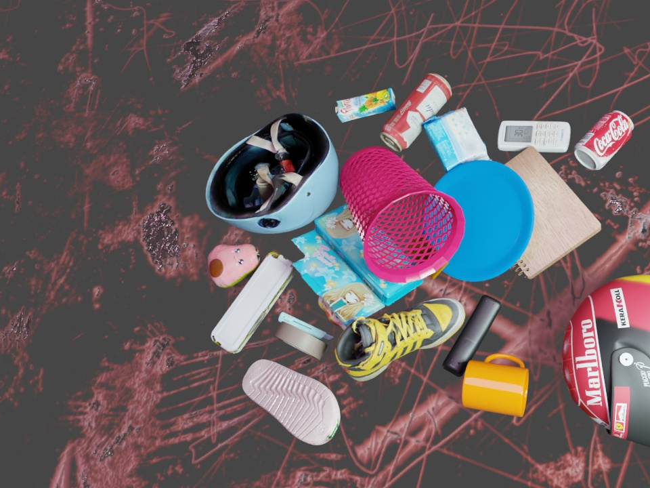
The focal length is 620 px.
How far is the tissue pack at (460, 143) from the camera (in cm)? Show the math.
Edges: (423, 123), (489, 159)
True span parallel to the image plane ≈ 14.8 cm
Span in pixels = √((489 − 423)² + (159 − 123)²) = 75 px
Distance = focal length × true span / span in pixels = 620 × 14.8 / 75 = 122.3 cm
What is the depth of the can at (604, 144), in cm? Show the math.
Edges: (627, 115), (581, 164)
True span parallel to the image plane ≈ 12.5 cm
Span in pixels = √((627 − 581)² + (164 − 115)²) = 67 px
Distance = focal length × true span / span in pixels = 620 × 12.5 / 67 = 115.7 cm
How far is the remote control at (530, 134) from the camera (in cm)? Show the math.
Edges: (497, 135), (570, 137)
True span parallel to the image plane ≈ 14.1 cm
Span in pixels = √((570 − 497)² + (137 − 135)²) = 73 px
Distance = focal length × true span / span in pixels = 620 × 14.1 / 73 = 119.8 cm
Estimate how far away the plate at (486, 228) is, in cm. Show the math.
Edges: (481, 159), (481, 281)
True span parallel to the image plane ≈ 22.4 cm
Span in pixels = 281 − 159 = 122 px
Distance = focal length × true span / span in pixels = 620 × 22.4 / 122 = 113.8 cm
